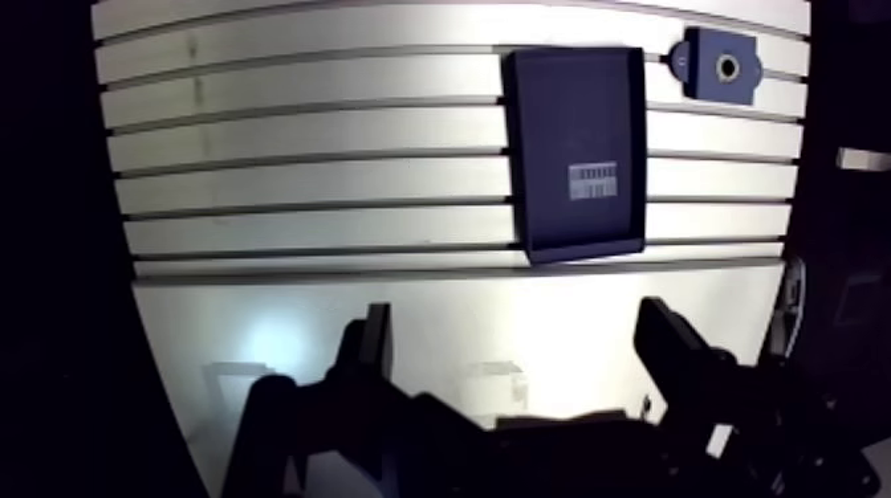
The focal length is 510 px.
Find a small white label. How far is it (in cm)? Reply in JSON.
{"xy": [593, 180], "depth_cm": 49.0}
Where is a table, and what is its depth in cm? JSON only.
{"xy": [333, 172], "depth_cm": 49.1}
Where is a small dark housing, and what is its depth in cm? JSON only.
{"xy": [716, 68], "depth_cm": 42.4}
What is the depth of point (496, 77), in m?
0.46
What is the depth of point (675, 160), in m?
0.49
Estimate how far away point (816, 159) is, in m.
1.45
